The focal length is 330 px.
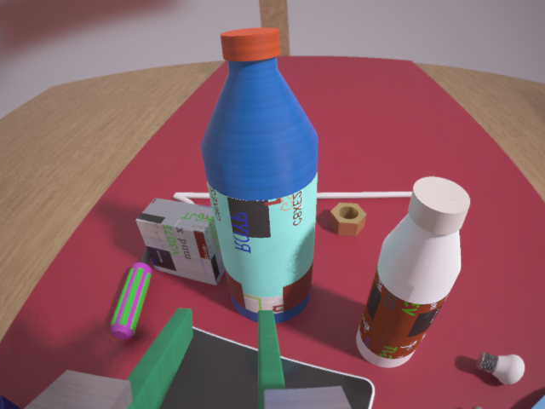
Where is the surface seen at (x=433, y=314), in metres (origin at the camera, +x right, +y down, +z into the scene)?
(0.095, 0.065, 0.171)

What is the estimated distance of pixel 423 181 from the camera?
0.506 ft

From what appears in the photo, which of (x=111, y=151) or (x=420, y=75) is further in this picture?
(x=111, y=151)

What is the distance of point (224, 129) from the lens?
0.537 feet

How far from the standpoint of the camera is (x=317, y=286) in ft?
0.91

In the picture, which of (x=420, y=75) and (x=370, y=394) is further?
(x=420, y=75)

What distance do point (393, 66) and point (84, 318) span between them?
0.96 metres

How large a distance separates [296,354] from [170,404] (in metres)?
0.10

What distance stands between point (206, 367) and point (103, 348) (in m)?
0.09

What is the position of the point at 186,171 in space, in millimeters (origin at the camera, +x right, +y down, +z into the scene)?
(-118, -45, 441)

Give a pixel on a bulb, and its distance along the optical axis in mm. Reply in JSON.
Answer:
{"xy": [501, 366], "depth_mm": 178}

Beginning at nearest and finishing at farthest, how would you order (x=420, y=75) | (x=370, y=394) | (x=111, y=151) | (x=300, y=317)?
(x=370, y=394), (x=300, y=317), (x=420, y=75), (x=111, y=151)

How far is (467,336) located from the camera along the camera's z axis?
0.22 meters

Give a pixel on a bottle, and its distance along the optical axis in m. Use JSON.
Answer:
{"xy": [261, 179], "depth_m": 0.166}

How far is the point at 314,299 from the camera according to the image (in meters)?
0.27

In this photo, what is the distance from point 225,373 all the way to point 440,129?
1.712 feet

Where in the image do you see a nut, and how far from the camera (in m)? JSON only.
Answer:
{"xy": [347, 225], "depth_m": 0.317}

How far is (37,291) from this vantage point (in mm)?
272

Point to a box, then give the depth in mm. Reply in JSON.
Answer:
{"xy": [182, 239], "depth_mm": 256}

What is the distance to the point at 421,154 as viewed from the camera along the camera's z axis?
0.45 metres

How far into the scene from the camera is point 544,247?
28.5 cm

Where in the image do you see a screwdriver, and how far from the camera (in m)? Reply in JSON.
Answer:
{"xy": [132, 299], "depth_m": 0.247}

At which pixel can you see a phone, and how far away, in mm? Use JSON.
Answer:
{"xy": [234, 377], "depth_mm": 205}
